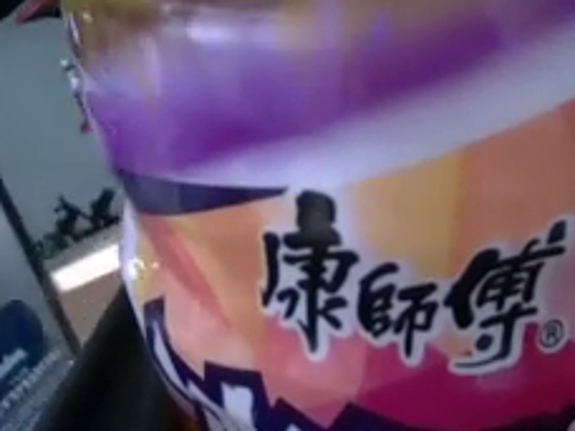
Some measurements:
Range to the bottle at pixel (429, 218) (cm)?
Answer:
7 cm
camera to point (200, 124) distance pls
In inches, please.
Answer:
3 in
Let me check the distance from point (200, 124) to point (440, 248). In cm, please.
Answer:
2 cm
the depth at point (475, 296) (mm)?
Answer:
69 mm
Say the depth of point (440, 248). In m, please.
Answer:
0.07 m
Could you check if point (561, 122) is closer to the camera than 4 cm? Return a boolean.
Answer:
false
